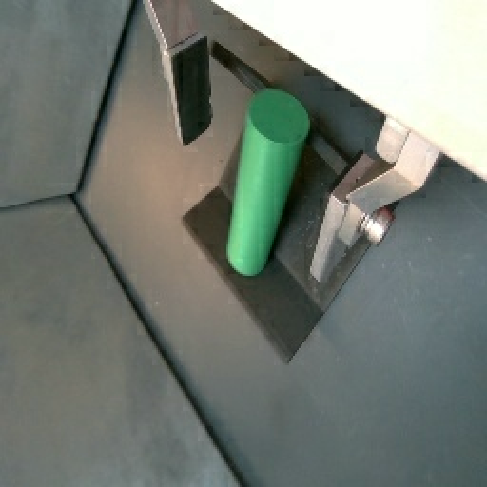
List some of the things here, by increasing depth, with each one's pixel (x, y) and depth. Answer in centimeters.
1. green cylinder: [276, 124]; 14.9 cm
2. black plastic holder: [284, 299]; 22.3 cm

